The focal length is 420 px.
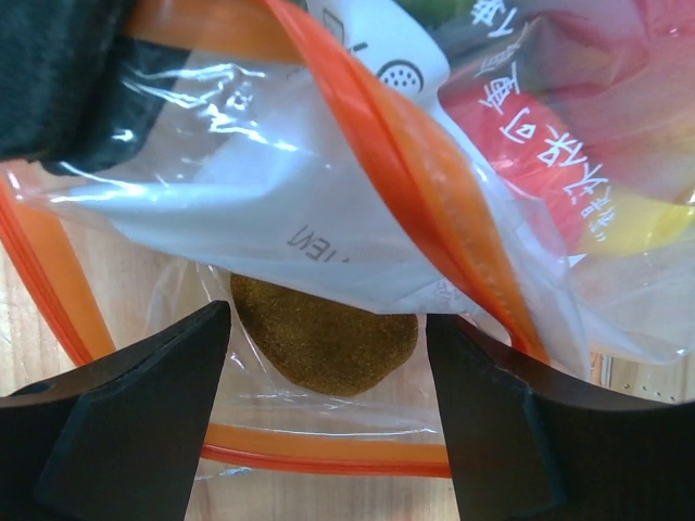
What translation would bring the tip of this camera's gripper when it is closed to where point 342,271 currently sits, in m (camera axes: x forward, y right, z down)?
(-0.064, 0.006, -0.017)

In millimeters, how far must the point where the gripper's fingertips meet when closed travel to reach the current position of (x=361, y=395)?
62

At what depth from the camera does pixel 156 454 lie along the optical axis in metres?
0.094

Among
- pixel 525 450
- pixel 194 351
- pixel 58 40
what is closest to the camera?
pixel 58 40

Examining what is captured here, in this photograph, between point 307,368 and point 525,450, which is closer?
point 525,450

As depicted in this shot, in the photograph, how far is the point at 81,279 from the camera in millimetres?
148

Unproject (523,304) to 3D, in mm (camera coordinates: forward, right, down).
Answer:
(94, 40, 10)

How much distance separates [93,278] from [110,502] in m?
0.097

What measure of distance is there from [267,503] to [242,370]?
0.195 ft

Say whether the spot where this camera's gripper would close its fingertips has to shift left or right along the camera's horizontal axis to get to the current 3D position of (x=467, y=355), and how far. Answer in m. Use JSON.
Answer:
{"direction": "right", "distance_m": 0.036}

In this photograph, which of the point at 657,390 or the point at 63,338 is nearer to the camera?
the point at 63,338

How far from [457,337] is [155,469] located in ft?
0.260

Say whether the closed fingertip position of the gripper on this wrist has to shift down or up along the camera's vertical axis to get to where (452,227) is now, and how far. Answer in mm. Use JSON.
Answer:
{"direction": "up", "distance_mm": 25}

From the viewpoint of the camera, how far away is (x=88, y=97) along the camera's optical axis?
0.046 m

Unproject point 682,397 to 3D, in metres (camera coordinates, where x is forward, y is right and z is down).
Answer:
(0.204, 0.165, 0.068)

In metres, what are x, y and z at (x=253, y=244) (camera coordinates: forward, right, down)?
(0.079, -0.017, -0.002)

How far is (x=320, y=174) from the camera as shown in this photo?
7.2cm

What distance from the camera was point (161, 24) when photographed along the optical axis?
1.99 inches

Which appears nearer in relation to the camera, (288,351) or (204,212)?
(204,212)

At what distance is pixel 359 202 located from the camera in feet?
0.250

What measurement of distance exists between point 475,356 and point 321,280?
0.041 metres

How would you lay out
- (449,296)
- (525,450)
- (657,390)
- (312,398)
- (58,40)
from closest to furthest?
(58,40) < (525,450) < (449,296) < (312,398) < (657,390)

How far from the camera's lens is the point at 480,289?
0.086m

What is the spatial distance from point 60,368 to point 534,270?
0.523ft

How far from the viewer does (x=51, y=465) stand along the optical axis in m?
0.060

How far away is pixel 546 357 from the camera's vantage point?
10.6 centimetres

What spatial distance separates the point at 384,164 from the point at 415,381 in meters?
0.155
